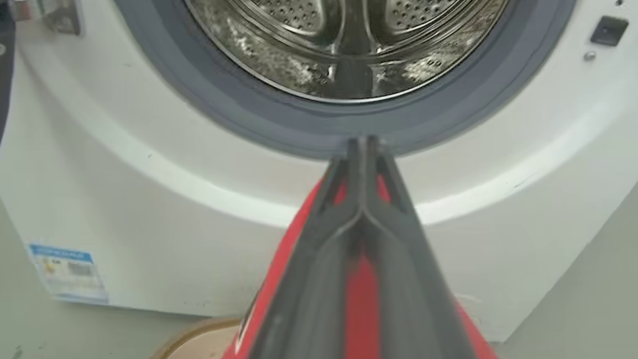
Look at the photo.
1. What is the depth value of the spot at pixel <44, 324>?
Approximately 58.2 centimeters
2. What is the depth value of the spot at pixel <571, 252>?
Approximately 43.4 centimeters
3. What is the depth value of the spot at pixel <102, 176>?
Approximately 40.7 centimeters
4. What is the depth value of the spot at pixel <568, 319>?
Approximately 64.8 centimeters
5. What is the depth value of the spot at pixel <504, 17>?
Approximately 31.4 centimeters
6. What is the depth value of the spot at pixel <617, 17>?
Approximately 27.0 centimeters
